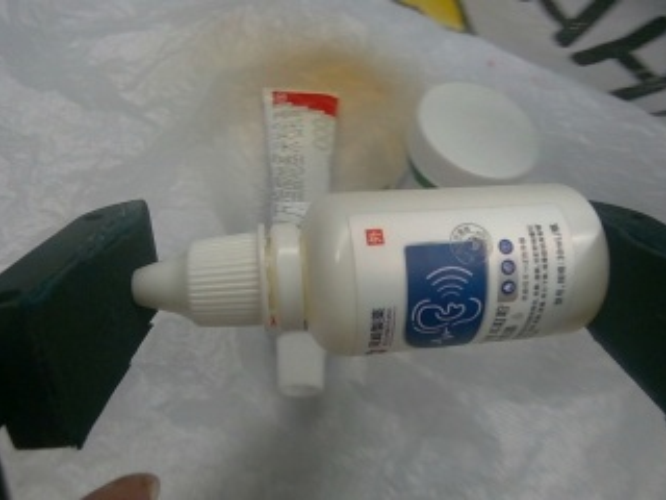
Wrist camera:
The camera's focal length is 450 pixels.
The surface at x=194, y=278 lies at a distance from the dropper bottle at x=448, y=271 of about 41 mm.
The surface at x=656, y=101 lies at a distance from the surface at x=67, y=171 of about 191 mm.
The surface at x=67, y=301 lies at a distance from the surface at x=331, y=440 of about 93 mm.
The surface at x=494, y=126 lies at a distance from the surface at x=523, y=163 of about 15 mm.
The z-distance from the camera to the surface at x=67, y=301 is 64 mm.
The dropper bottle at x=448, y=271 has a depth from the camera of 71 mm.
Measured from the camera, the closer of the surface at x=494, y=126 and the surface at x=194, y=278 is the surface at x=194, y=278.
